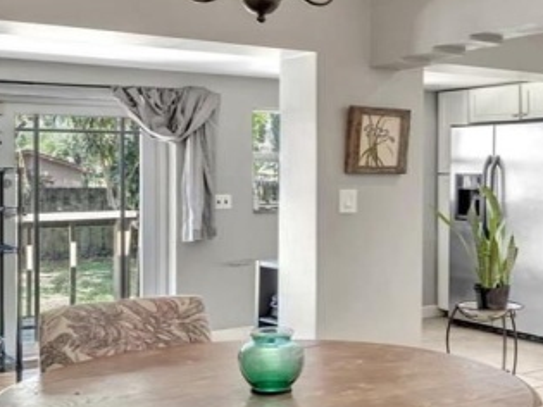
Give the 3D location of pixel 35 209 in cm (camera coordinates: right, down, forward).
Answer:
(-153, 3, 575)

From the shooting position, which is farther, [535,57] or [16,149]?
[16,149]

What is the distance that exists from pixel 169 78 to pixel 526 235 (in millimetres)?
2782

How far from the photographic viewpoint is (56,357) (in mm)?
2412

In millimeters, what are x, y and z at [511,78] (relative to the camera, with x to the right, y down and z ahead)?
(1580, -824, 5324)

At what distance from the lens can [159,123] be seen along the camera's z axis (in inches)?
237

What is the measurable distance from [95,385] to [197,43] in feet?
6.17

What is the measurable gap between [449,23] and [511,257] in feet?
4.08

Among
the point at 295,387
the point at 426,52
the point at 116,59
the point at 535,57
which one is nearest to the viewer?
the point at 295,387

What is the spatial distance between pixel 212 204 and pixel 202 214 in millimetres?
136

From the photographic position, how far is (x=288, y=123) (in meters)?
3.91

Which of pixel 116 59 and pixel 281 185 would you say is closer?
pixel 281 185

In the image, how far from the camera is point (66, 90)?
5837 millimetres

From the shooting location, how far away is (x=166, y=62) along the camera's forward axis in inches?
225

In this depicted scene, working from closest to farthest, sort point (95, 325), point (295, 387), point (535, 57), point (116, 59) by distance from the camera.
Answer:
point (295, 387) → point (95, 325) → point (535, 57) → point (116, 59)

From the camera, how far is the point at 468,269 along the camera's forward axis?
6.17m

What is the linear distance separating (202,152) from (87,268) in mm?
1150

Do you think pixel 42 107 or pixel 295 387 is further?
pixel 42 107

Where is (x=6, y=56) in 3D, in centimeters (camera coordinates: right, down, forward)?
(-165, -93, 550)

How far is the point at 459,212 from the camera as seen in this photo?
6.26m

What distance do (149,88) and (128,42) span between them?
98.2 inches

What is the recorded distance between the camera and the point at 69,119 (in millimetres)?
5992

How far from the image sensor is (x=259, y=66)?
18.7 ft
